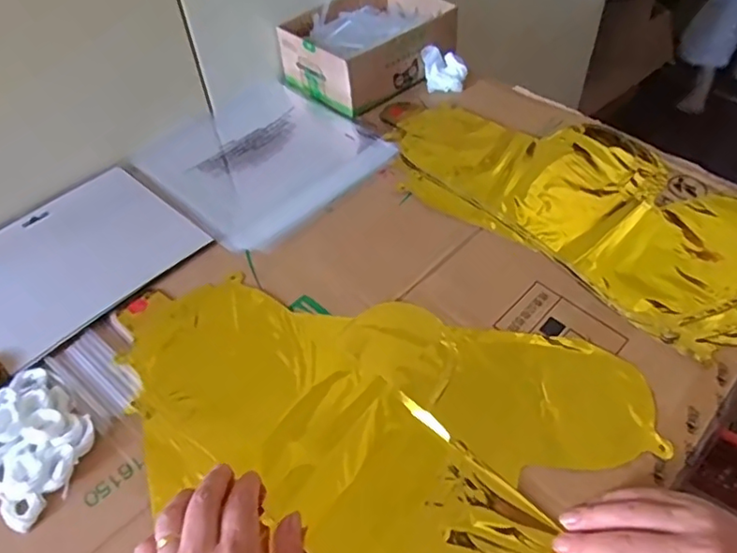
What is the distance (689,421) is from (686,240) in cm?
18.4

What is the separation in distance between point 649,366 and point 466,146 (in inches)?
12.19

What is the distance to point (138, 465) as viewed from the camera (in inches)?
16.78

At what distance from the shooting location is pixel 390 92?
693mm

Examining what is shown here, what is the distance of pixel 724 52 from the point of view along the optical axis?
6.476 feet

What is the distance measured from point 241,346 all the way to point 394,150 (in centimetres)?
27.7

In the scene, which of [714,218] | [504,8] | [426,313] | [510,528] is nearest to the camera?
[510,528]

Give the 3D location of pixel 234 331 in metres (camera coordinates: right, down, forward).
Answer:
(-0.109, 0.045, 0.493)

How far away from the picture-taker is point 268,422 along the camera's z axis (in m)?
0.442

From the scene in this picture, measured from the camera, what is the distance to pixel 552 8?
1294 mm

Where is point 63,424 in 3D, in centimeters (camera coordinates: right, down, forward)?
(-21.8, 10.6, 43.6)

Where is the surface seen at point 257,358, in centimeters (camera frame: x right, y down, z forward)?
(-8.8, 6.5, 47.5)

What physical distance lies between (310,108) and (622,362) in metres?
0.455

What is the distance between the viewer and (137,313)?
0.514 meters

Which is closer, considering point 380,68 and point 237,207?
point 237,207

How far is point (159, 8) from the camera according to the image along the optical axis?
2.247 feet

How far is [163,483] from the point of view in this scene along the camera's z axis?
1.360 ft

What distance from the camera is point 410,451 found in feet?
1.370

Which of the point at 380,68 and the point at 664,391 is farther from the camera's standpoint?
the point at 380,68

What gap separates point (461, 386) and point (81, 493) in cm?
27.4

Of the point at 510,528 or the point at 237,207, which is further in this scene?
the point at 237,207

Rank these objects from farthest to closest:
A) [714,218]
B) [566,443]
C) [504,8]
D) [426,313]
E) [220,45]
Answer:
[504,8] > [220,45] > [714,218] > [426,313] > [566,443]

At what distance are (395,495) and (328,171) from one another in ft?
1.134
